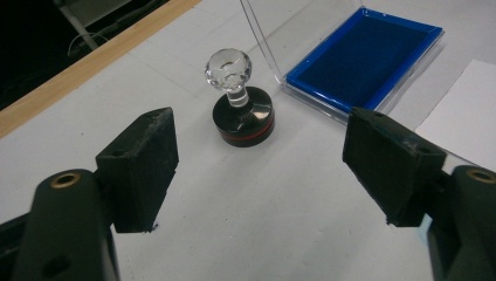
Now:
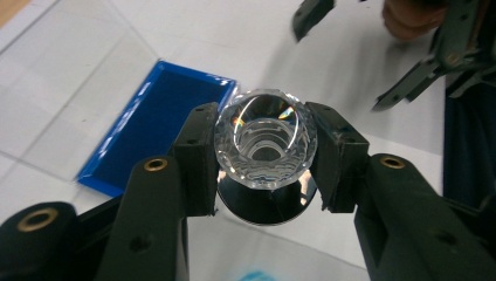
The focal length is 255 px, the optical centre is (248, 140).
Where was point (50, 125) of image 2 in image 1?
[258, 46]
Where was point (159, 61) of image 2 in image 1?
[361, 8]
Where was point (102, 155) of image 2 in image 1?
[307, 65]
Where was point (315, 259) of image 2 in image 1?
out of view
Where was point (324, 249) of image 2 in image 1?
out of view
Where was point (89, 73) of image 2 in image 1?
[290, 16]
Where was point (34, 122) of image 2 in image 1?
[246, 43]
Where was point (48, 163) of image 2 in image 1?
[255, 70]
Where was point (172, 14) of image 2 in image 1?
out of view
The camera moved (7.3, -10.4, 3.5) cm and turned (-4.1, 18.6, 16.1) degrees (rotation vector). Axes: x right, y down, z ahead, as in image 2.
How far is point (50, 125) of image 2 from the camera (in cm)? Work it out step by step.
Match in image 1: (258, 46)
Lens distortion: small
Without the rotation = (258, 46) rotated by (4.1, -18.6, -16.1) degrees = (141, 32)
Parallax in y = 32 - 125 = -93 px
Pixels from centre = 32 - 140 = -108 px
Depth = (focal length · move down - pixels from centre · move ahead) / parallax = (255 · (-10.4) - (-108) · 3.5) / (-93) = (-2652 - (-378)) / (-93) = -2274 / (-93) = 24.5 cm
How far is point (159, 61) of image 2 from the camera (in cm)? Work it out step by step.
Match in image 1: (361, 8)
Lens distortion: small
Without the rotation = (361, 8) rotated by (4.1, -18.6, -16.1) degrees = (234, -21)
Parallax in y = -21 - 61 = -82 px
Pixels from centre = -21 - 140 = -161 px
Depth = (focal length · move down - pixels from centre · move ahead) / parallax = (255 · (-10.4) - (-161) · 3.5) / (-82) = (-2652 - (-563.5)) / (-82) = -2088.5 / (-82) = 25.5 cm
